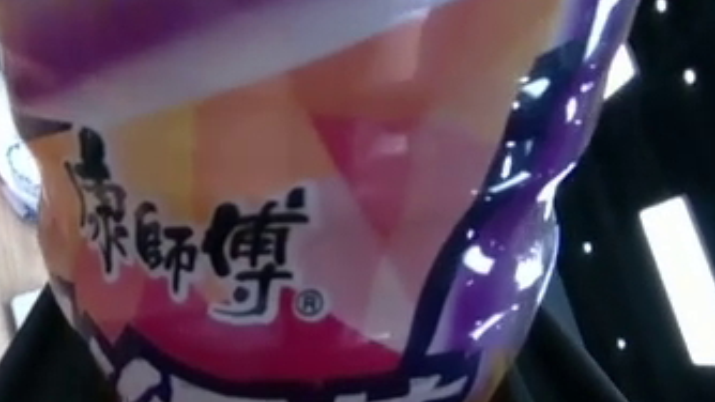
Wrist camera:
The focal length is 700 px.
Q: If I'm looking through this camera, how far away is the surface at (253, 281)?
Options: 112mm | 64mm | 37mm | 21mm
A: 64mm
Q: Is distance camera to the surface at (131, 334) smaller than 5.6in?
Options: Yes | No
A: Yes
